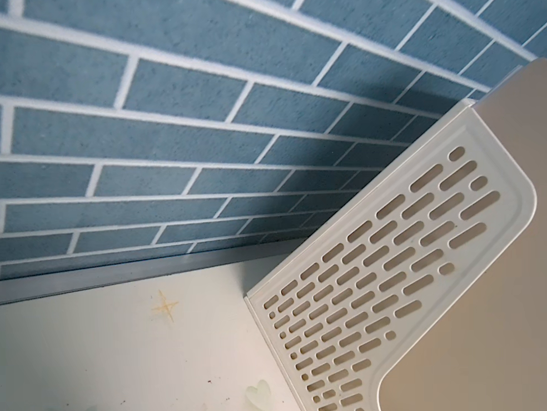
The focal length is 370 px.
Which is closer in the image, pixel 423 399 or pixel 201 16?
pixel 201 16

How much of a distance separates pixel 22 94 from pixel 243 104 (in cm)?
15.4

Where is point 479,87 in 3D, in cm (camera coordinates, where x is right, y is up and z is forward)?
(22.2, 11.5, 49.7)

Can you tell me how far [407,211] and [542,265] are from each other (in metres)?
0.090

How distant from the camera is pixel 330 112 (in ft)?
1.231

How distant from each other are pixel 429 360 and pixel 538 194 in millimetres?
141

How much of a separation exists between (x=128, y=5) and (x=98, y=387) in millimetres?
263

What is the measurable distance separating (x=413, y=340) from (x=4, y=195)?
0.335 m

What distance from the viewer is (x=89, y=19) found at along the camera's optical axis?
191 millimetres

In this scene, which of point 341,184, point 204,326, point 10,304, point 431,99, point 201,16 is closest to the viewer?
point 201,16

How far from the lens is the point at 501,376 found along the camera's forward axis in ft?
0.987

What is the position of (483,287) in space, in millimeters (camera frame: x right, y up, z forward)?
(150, -59, 300)

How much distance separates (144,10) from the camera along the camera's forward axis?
20.5cm

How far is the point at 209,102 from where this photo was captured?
0.281 meters

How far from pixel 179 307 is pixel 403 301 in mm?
214

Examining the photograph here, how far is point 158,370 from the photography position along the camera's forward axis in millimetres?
323

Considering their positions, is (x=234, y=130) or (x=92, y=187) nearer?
(x=92, y=187)

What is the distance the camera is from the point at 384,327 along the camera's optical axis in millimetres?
339

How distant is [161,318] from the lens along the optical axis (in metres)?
0.357

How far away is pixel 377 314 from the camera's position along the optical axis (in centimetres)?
34.3

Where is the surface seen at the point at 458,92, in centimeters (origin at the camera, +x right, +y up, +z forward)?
(19.5, 10.8, 48.0)

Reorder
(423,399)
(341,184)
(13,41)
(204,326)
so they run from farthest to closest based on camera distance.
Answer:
(341,184) → (204,326) → (423,399) → (13,41)

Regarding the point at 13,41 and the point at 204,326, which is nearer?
the point at 13,41
